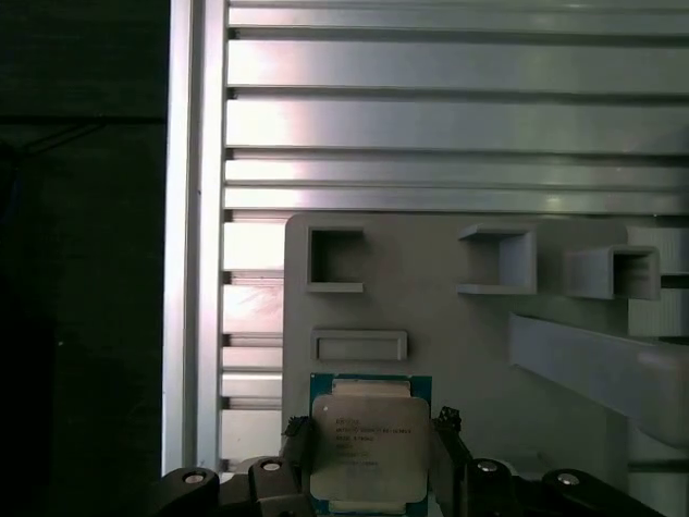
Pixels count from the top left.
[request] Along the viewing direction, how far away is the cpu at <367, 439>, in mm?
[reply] 153 millimetres
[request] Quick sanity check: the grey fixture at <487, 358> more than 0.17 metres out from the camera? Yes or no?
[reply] yes
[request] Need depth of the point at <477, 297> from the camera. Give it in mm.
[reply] 269 millimetres
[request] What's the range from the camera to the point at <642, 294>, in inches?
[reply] 9.4 inches
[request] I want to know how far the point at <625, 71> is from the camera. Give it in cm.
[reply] 28.1 centimetres
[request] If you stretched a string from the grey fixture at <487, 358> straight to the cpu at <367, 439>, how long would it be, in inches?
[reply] 5.5 inches
